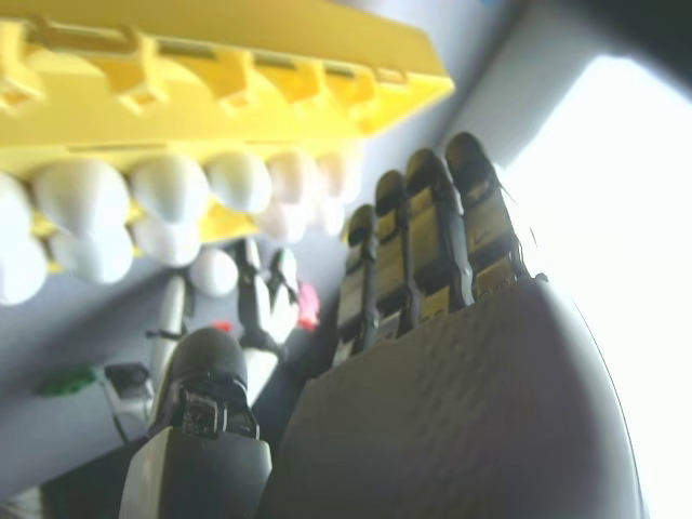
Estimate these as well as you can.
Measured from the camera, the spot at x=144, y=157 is 18.4 centimeters away.
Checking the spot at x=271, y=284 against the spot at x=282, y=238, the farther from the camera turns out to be the spot at x=271, y=284.
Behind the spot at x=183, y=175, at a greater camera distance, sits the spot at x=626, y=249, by 13.0 centimeters.
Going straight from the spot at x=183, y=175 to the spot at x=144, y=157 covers 2.1 centimeters.
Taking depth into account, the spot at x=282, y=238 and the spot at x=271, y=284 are 8.9 centimeters apart.
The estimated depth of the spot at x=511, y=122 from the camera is 34.9 centimeters.
